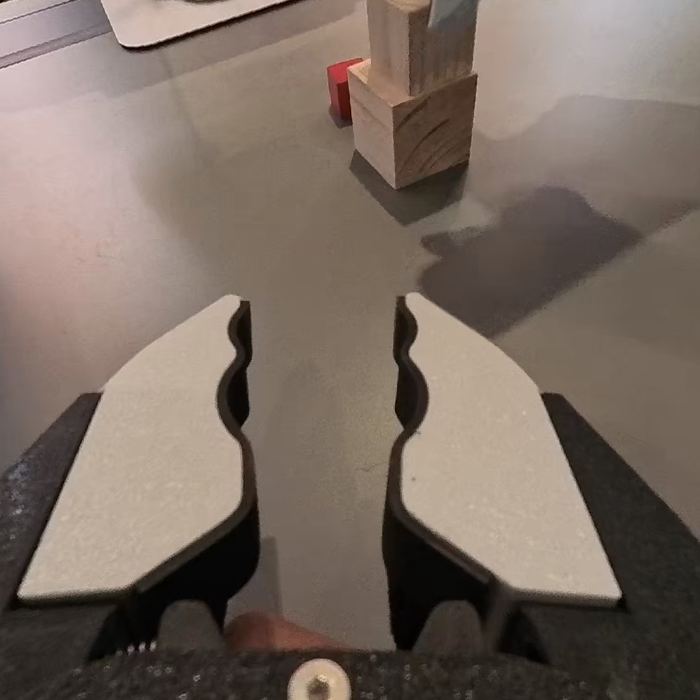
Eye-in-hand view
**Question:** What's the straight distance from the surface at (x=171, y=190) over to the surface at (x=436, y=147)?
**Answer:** 163 millimetres

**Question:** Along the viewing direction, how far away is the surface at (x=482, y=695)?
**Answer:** 50 millimetres

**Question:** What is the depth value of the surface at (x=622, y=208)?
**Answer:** 264 millimetres

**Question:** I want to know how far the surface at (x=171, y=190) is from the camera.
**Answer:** 313 millimetres

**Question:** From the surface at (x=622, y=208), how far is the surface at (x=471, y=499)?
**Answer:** 244 millimetres

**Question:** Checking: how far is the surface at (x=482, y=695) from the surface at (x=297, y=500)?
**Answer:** 148 millimetres

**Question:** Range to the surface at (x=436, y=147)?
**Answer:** 281 millimetres

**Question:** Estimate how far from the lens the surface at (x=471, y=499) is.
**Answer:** 74 millimetres

